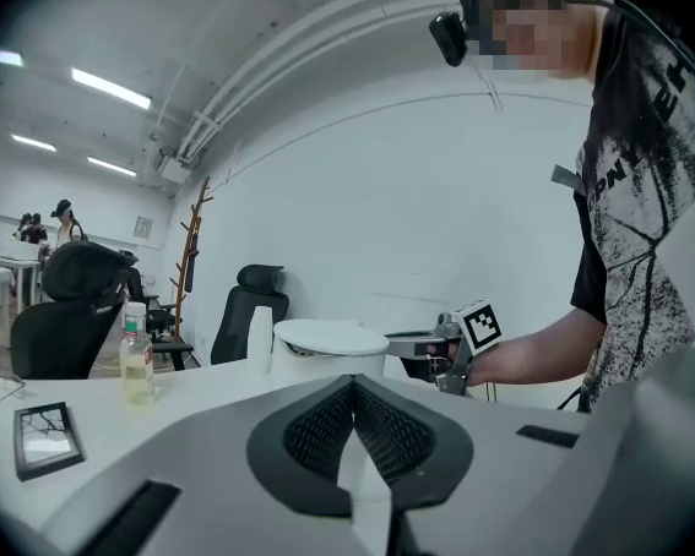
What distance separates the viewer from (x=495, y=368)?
217 millimetres

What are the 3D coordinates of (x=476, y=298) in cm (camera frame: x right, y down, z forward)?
(45.1, 6.9, 56.8)

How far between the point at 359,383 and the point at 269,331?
500 mm

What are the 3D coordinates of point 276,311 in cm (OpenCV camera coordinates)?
(-34.6, 16.3, 85.8)

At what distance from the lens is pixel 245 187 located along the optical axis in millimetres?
1536

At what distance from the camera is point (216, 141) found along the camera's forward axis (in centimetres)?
282.5

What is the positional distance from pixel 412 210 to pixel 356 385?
30.50 inches

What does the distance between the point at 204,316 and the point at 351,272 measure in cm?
178.2

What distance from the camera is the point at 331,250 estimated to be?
2.984 feet

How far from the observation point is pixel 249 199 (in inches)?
57.06

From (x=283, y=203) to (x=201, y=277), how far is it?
146.3 cm

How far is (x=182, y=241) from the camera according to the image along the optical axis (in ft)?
8.66

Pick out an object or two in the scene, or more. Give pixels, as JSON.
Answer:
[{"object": "kettle", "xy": [327, 343]}]

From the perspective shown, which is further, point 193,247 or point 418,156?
point 193,247

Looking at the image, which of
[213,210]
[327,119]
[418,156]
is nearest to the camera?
[418,156]

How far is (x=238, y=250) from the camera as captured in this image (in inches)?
55.18

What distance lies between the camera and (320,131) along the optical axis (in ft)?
3.71
